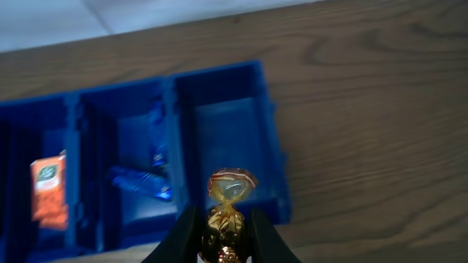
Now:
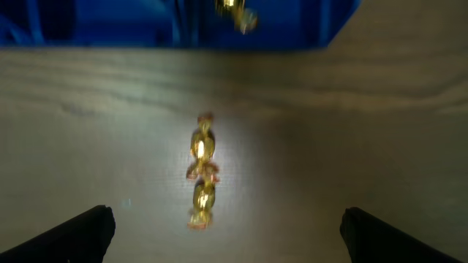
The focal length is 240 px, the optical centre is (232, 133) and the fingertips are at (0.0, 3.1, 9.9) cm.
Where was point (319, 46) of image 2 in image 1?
[284, 223]
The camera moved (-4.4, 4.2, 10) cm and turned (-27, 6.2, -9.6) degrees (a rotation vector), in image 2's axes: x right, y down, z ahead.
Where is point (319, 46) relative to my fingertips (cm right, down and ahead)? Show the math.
Same point in image 1: (284, 223)
Lens distortion: small
With the camera's turn undone = (284, 223) rotated by (27, -6.2, 9.6) degrees = (249, 111)
Shift in x = 249 - 319 = -70 px
Pixels from centre = 249 - 232 = 17 px
Depth = (focal length · move right - pixels from centre · move ahead) / shift = (240 · (-4.4) - 17 · 10) / (-70) = (-1056 - 170) / (-70) = -1226 / (-70) = 17.5 cm
Right of the camera = (x - centre x) · depth / focal length = (319 - 232) · 17.5 / 240 = 6.3 cm
Down from the camera = (y - centre y) · depth / focal length = (46 - 133) · 17.5 / 240 = -6.3 cm
From the fingertips = (right, down, depth) - fingertips = (6.3, -6.3, 17.5) - (0.0, 3.1, 9.9) = (6.3, -9.4, 7.6) cm
If I closed now, would that point be between the fingertips? no
